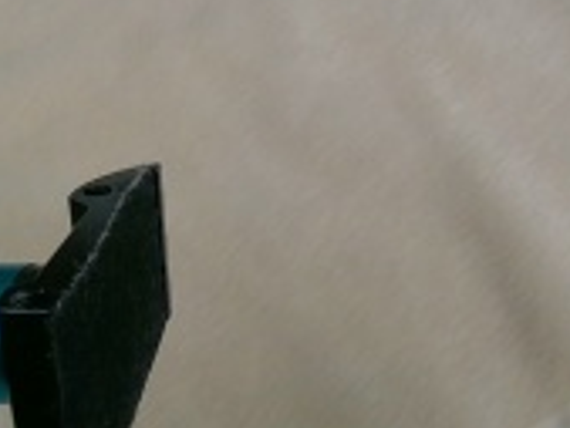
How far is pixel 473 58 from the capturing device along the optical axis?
9.23 inches

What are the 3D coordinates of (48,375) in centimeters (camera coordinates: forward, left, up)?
(7.0, 2.2, -1.5)

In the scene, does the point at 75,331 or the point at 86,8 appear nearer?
the point at 75,331

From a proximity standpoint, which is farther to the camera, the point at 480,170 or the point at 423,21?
the point at 423,21

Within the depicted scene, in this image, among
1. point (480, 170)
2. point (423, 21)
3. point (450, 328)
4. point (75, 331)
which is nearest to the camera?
point (75, 331)

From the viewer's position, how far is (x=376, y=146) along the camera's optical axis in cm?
21.7

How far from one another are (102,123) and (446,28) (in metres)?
0.117

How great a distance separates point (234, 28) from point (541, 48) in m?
0.102

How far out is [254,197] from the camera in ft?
0.689

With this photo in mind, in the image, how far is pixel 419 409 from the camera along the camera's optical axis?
17.5 cm

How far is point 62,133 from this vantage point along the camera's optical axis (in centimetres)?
22.7

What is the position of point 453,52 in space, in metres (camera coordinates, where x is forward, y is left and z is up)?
(0.236, -0.055, 0.053)

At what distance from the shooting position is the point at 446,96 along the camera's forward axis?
0.226 metres

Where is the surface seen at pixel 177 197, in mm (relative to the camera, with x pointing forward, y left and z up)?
(212, 31, 5)

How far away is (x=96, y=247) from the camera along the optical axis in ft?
0.262

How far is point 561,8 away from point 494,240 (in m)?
0.098

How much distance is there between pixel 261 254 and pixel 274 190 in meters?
0.021

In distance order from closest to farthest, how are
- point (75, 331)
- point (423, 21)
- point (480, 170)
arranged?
point (75, 331) → point (480, 170) → point (423, 21)

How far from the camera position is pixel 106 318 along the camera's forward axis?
81mm

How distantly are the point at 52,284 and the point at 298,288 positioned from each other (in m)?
0.123

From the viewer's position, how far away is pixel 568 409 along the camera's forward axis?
17.2cm

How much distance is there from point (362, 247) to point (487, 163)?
4.7 centimetres
